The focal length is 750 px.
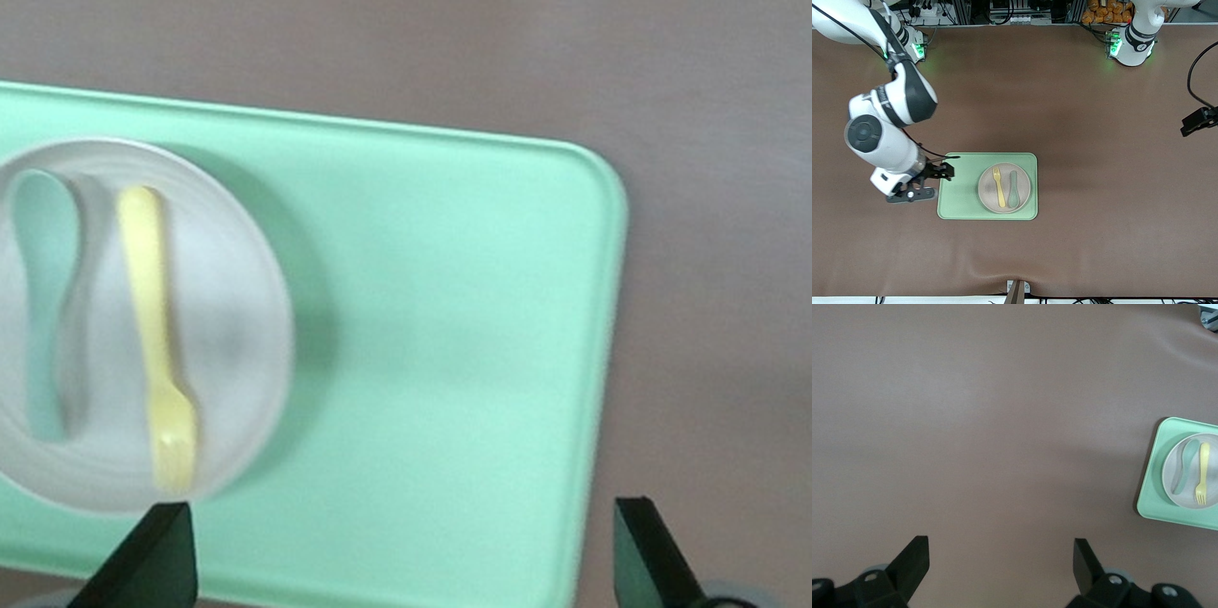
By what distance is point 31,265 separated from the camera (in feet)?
1.27

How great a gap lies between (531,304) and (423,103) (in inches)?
4.55

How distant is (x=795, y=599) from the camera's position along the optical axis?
0.39 meters

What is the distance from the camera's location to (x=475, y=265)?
0.38 metres

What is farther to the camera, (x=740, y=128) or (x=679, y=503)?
(x=679, y=503)

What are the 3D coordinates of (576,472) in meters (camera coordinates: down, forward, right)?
(0.087, 0.389, 0.089)

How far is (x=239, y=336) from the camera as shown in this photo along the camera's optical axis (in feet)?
1.31

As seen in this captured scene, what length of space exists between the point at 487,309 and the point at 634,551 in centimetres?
25.3

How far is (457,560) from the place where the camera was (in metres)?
0.41

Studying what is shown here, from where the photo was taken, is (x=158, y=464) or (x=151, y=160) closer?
(x=151, y=160)

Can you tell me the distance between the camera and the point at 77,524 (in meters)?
0.43

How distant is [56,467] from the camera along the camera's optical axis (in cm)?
41.8

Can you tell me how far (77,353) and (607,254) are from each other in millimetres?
286

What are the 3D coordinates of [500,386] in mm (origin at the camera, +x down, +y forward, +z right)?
(42, 387, 49)

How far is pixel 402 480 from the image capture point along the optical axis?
40.4 centimetres

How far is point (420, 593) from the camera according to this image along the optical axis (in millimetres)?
414

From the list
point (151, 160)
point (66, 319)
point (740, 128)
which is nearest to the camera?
point (740, 128)

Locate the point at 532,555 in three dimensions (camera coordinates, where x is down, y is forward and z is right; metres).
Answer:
(0.133, 0.401, 0.068)

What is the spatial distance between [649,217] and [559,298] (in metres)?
0.06

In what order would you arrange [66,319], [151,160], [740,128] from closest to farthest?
[740,128] < [151,160] < [66,319]

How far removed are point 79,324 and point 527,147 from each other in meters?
0.26

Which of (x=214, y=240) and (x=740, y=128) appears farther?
(x=214, y=240)

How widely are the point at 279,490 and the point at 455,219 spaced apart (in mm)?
176
